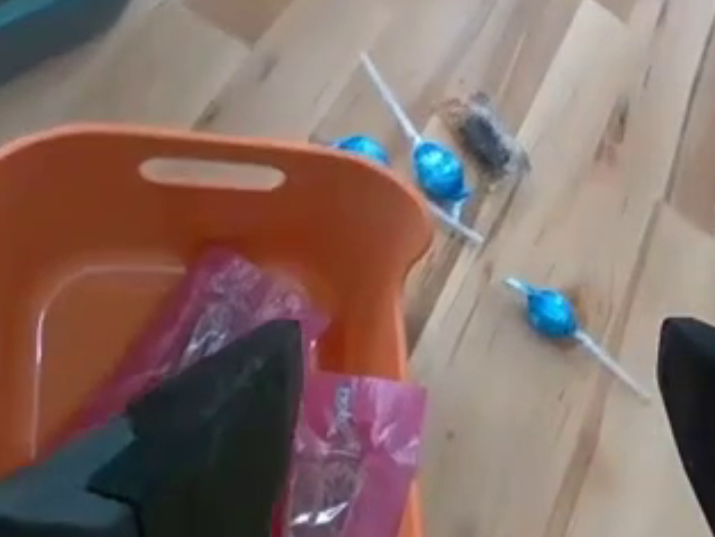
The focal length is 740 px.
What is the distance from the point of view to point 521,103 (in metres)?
0.388

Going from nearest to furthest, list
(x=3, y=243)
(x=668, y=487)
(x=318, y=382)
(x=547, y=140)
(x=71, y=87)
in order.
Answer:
(x=3, y=243), (x=318, y=382), (x=71, y=87), (x=668, y=487), (x=547, y=140)

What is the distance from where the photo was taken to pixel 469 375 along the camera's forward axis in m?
0.330

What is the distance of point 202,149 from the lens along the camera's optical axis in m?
0.241

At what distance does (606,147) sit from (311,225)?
20.2cm

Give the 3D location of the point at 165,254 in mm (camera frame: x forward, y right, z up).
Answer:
(295, -74, 6)

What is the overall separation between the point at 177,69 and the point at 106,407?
14.7cm

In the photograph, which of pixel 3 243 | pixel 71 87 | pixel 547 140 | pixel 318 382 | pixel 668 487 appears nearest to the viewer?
pixel 3 243

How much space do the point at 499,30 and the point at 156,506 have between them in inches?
14.97

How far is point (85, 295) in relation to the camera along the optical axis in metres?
0.285

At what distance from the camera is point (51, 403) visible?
270mm

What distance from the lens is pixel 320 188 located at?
0.865ft

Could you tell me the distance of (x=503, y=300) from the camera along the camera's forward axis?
1.143ft

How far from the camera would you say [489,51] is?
39.2 centimetres

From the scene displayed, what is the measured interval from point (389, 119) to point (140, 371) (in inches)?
6.47

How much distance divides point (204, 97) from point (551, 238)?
180 mm

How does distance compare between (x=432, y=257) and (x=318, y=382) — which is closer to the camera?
(x=318, y=382)

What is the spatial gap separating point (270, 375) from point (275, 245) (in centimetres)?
20.9

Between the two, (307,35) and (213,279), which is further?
(307,35)

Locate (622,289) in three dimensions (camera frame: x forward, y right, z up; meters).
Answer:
(0.374, 0.138, -0.011)

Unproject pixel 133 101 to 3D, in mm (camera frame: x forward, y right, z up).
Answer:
(316, -93, 70)

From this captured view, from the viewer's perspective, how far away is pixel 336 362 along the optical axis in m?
0.300

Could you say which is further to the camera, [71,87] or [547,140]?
[547,140]
